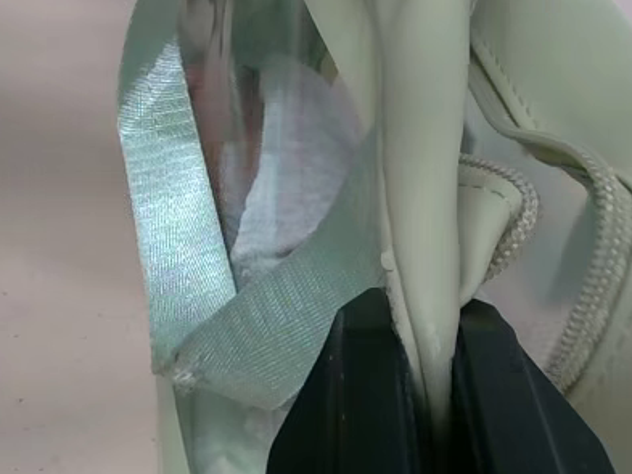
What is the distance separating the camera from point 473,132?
11.2 centimetres

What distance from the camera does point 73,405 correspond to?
202mm

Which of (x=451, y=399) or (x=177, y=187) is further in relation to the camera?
(x=177, y=187)

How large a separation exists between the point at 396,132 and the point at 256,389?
6.2cm

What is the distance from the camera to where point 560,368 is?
0.087 m

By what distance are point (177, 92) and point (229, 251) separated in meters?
0.052

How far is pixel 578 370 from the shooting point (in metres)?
0.088

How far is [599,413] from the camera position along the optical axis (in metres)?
0.091

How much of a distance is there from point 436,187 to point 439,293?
1.6 cm

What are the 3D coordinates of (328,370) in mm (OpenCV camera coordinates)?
(1, 15, 69)

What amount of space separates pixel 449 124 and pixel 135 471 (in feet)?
0.509

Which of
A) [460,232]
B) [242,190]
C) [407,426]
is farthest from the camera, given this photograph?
[242,190]

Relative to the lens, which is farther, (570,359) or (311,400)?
(570,359)

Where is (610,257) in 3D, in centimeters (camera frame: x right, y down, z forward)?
(4.2, 0.3, 8.7)

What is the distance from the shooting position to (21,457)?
0.188m

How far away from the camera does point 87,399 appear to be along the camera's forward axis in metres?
0.205

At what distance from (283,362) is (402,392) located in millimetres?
57

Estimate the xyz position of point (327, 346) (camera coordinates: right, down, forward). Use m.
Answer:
(0.001, 0.012, 0.072)

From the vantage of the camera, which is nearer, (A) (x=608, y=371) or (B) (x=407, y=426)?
(B) (x=407, y=426)

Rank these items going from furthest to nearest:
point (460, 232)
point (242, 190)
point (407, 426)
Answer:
1. point (242, 190)
2. point (460, 232)
3. point (407, 426)

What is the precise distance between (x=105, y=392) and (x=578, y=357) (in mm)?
163

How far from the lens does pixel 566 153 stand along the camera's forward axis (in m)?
0.101

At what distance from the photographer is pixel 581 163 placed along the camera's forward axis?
9.9 centimetres
